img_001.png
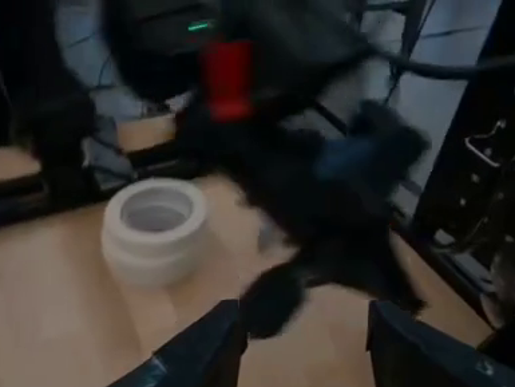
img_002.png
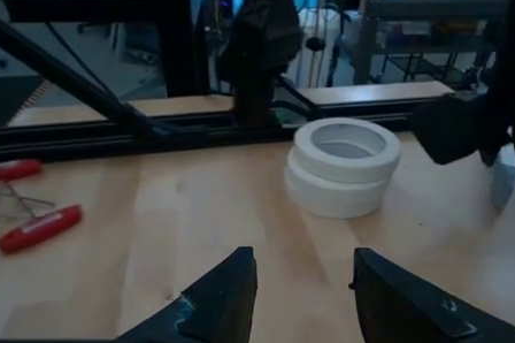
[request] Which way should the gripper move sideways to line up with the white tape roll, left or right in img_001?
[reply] left
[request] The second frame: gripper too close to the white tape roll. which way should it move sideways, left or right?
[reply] left
